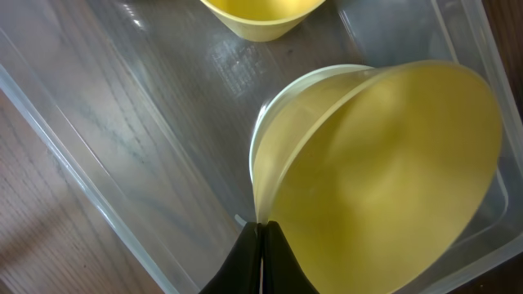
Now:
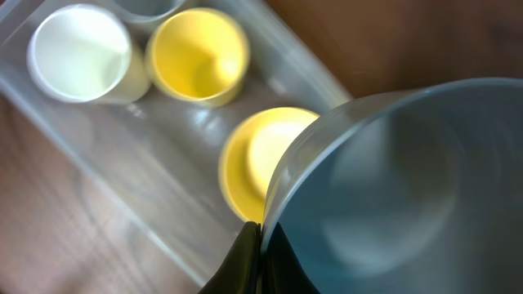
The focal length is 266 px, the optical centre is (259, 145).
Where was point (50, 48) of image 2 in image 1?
out of view
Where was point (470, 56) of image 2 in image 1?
out of view
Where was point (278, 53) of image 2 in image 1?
out of view
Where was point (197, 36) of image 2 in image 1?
out of view
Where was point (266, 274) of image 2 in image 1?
on the gripper
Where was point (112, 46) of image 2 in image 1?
out of view
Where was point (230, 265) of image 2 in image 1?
on the gripper
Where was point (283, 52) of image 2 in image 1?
out of view
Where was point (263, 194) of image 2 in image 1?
hidden
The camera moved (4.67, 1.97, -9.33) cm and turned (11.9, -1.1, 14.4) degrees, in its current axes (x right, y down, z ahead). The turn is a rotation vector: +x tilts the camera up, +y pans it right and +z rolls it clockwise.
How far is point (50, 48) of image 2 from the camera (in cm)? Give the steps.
Same point in image 1: out of view, so can't triangulate
Depth by eye ≈ 21.9 cm
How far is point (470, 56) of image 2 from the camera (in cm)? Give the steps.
Same point in image 1: out of view, so can't triangulate
Depth by eye ≈ 31.5 cm
